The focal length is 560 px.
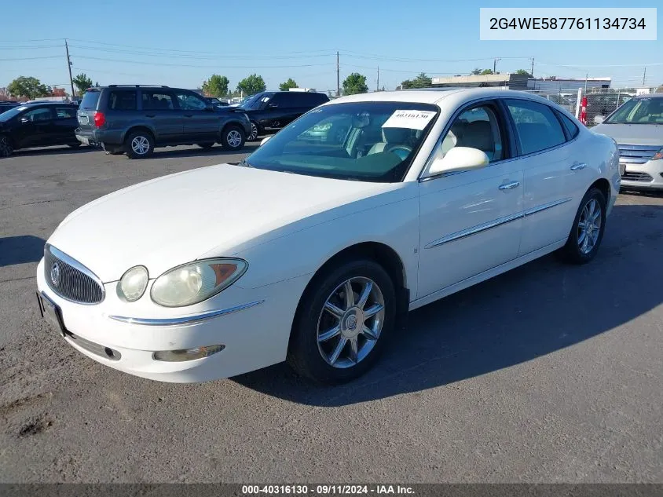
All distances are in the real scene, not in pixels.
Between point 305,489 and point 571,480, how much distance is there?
1.17m

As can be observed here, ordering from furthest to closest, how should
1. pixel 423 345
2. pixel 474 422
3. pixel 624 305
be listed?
pixel 624 305
pixel 423 345
pixel 474 422

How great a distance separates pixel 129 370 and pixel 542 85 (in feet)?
130

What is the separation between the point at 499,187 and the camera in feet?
13.0

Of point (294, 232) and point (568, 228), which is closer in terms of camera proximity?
point (294, 232)

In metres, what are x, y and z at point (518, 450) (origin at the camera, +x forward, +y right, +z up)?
(2.66, 0.89, -0.96)

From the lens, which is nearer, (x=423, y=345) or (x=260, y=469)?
(x=260, y=469)

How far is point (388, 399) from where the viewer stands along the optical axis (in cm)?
309

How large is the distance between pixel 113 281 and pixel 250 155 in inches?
82.7

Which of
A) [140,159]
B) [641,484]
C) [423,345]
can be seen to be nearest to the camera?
[641,484]

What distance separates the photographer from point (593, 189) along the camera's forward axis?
5.21 meters

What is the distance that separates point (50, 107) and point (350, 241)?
16274 millimetres

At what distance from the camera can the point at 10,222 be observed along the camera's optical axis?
7.30 m

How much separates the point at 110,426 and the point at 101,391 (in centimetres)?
37

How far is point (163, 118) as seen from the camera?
14753 millimetres

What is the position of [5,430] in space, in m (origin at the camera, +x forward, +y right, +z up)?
(2.80, -1.63, -0.91)

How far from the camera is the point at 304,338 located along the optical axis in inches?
115

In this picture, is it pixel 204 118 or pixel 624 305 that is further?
pixel 204 118

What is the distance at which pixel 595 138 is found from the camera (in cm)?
534

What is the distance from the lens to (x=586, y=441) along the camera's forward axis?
8.94 feet

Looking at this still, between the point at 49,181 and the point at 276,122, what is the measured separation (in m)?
9.20

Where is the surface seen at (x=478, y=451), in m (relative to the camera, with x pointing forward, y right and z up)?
(2.65, 0.69, -0.96)

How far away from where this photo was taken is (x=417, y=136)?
3681mm
